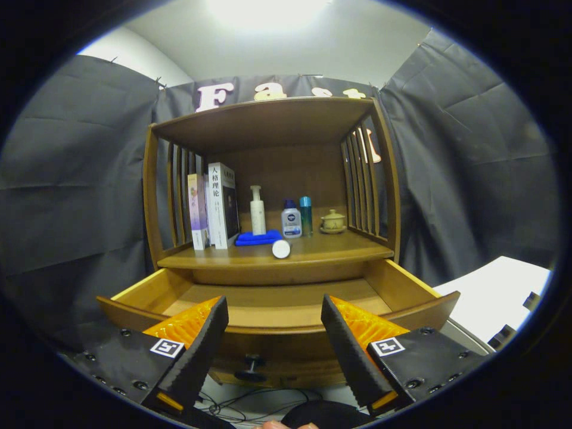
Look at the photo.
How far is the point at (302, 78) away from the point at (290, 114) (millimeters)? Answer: 1382 millimetres
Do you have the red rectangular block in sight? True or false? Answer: false
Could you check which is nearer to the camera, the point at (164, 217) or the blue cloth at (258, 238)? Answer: the blue cloth at (258, 238)
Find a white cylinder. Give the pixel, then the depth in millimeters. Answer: (281, 248), 398 millimetres
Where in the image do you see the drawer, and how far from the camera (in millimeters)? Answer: (273, 301), 399 millimetres
